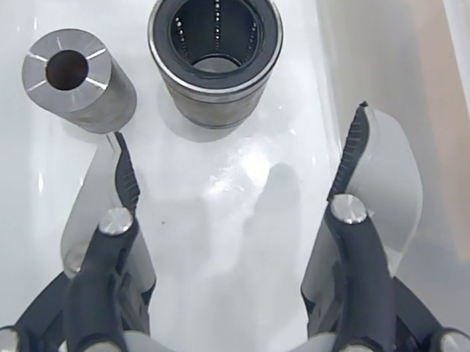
Input: Horizontally in the photo, is the path from the bearing to the steel cylinder to the right or to the left? Answer in JSON.
Output: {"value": "left"}
Input: Does the steel cylinder have a width below 8 cm? Answer in JSON.
Output: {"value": true}
